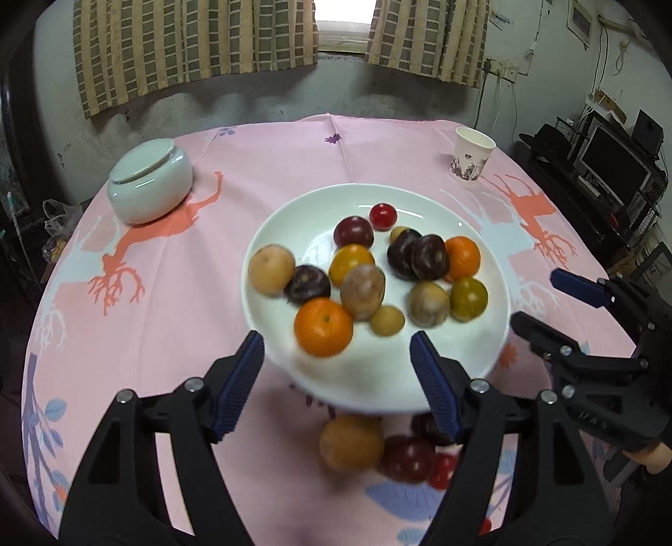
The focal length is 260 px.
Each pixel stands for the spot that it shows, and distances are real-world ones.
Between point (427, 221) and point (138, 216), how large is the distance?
0.38m

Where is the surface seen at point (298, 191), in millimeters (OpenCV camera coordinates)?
(-49, -99, 329)

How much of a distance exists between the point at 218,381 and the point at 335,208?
0.25 meters

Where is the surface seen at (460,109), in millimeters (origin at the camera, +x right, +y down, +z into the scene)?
(553, -698, 893)

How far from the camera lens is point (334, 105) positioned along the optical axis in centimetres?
85.5

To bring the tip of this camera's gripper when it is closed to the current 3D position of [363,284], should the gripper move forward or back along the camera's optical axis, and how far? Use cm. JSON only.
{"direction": "forward", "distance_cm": 5.5}

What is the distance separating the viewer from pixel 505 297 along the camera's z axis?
212mm

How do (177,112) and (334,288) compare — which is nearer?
(334,288)

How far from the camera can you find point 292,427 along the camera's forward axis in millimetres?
167

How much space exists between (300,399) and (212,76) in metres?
0.89

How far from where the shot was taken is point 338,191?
0.30 meters

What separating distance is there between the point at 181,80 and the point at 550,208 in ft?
3.61

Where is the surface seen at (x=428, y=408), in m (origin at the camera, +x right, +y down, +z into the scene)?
(0.063, 0.096, 0.148)

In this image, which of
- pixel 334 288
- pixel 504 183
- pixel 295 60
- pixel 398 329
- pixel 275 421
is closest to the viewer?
pixel 275 421

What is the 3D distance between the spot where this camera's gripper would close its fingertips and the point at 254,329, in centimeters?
7.8

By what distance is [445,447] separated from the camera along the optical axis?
0.514 ft

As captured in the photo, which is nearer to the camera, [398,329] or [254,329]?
[254,329]

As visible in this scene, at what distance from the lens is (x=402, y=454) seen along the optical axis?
134mm

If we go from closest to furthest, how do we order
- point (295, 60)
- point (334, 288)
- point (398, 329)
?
point (398, 329) < point (334, 288) < point (295, 60)

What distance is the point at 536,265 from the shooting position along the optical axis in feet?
0.91

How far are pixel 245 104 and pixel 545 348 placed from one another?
1037 mm

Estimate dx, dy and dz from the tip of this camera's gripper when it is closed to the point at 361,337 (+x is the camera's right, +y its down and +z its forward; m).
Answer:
(0.022, 0.025, 0.082)

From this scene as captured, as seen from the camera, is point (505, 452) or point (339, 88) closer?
point (505, 452)

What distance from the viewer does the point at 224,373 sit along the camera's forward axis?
8.2cm

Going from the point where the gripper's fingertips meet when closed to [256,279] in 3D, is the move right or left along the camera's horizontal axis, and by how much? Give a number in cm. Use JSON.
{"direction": "left", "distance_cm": 6.3}

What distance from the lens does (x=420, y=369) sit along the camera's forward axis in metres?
0.10

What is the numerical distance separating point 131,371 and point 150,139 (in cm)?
101.0
